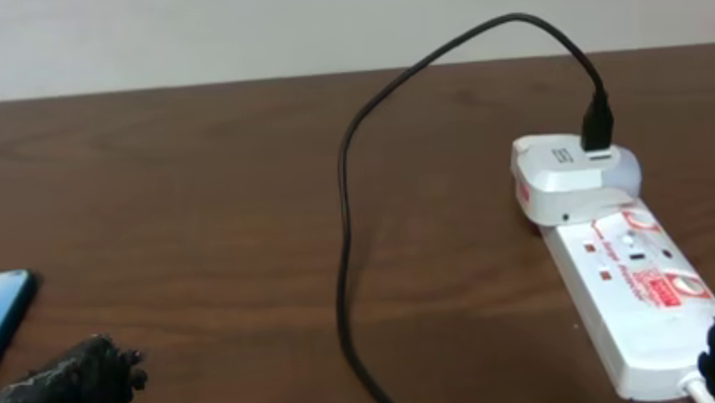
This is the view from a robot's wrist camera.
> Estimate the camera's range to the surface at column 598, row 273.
approx. 310 mm
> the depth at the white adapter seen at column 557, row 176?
approx. 336 mm
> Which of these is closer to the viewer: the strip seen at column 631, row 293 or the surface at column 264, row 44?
the strip seen at column 631, row 293
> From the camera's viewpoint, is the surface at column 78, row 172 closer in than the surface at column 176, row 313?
nope
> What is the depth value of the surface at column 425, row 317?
approx. 330 mm
